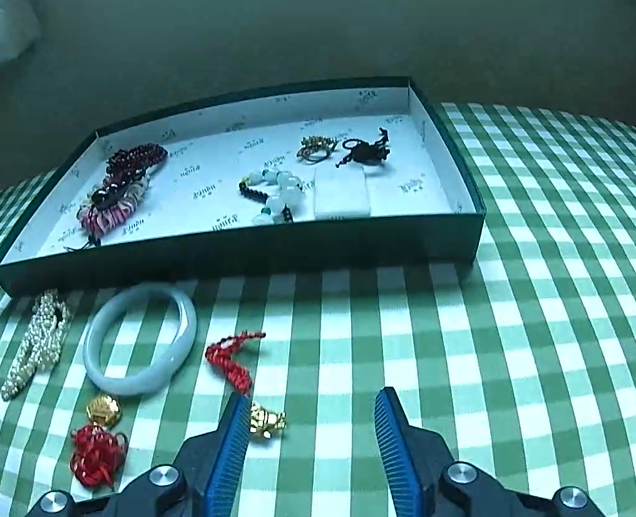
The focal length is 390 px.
How much more remote from the camera is the surface at 610,108 than the surface at 595,180? Use m. Reply in plain English.
Answer:
The front-to-back separation from the surface at 595,180 back to the surface at 610,108 is 0.212 meters.
For my depth test, please say which of the surface at 230,260 and the surface at 331,369 is the farther object. Reply in plain English.
Answer:
Seen from the camera, of the surface at 230,260 and the surface at 331,369 the further one is the surface at 230,260.
Along the camera's viewing axis, how much farther is the surface at 271,78 than the surface at 547,303? Use m. Reply in plain English.
Answer:
Depth-wise, the surface at 271,78 exceeds the surface at 547,303 by 0.320 meters.
Estimate the distance that separates the surface at 271,78 and the surface at 610,108. Use m. Reply in plain English.
Answer:
The estimated distance from the surface at 610,108 to the surface at 271,78 is 0.545 meters.
Can you tell how far the surface at 0,371 is from the camera? Use m. Reply in plain English.
Answer:
The surface at 0,371 appears at a camera distance of 0.182 meters.
Calculate the distance from the surface at 595,180 to the surface at 331,369. Use m. Reply in plain English.
Answer:
As the crow flies, the surface at 595,180 to the surface at 331,369 is 0.269 meters.
